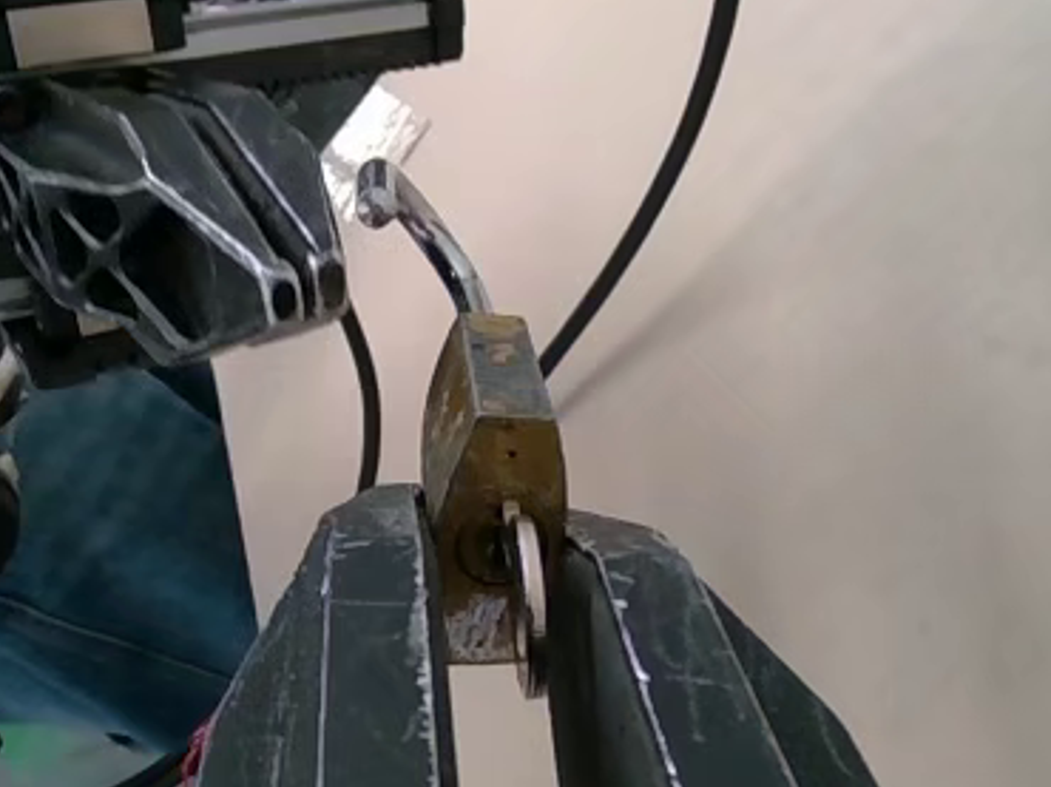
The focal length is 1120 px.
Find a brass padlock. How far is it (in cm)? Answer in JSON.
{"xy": [489, 427], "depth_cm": 9.1}
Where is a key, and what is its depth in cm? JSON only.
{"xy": [518, 606], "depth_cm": 9.3}
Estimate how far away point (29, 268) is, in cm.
15.4
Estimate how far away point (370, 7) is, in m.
0.166
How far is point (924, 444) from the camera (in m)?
0.212
